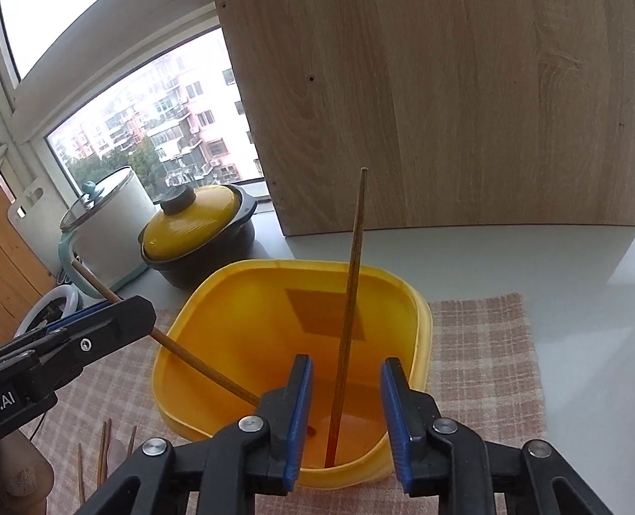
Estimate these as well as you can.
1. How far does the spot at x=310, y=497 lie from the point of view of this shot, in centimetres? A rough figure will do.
~20 centimetres.
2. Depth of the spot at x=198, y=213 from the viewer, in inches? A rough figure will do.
~15 inches.
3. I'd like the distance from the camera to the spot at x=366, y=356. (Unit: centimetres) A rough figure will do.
~23 centimetres.
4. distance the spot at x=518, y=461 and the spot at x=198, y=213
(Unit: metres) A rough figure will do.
~0.40 metres.
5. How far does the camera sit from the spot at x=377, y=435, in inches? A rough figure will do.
~9 inches.
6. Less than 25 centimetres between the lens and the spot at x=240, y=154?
No.
